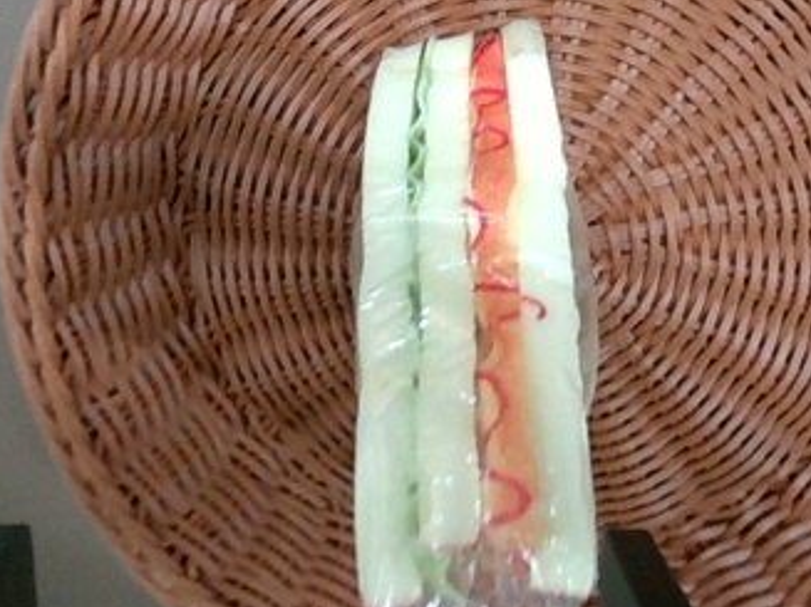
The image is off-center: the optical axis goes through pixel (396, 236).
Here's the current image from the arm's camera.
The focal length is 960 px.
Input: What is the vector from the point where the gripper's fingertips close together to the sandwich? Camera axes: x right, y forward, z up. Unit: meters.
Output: (0.030, 0.046, 0.028)
